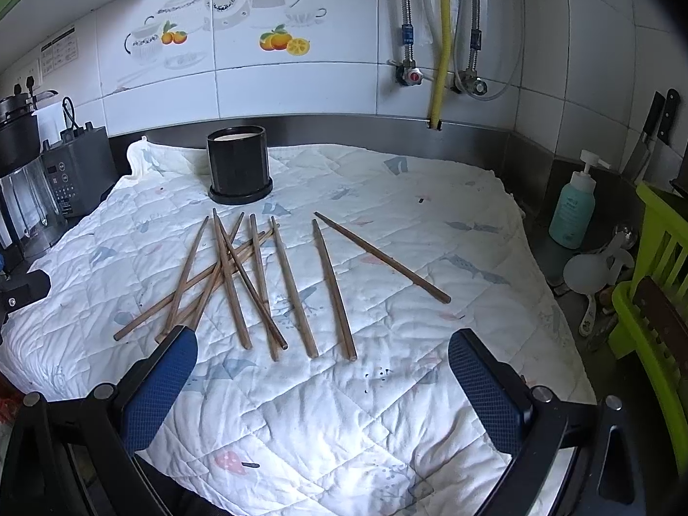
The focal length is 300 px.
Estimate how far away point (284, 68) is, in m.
0.522
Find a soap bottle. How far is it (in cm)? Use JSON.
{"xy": [573, 208], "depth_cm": 34.8}
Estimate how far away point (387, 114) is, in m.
0.566
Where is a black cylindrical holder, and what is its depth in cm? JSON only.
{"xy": [238, 164], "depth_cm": 44.9}
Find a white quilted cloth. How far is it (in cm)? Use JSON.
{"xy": [417, 244], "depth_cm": 37.4}
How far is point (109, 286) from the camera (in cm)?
30.4
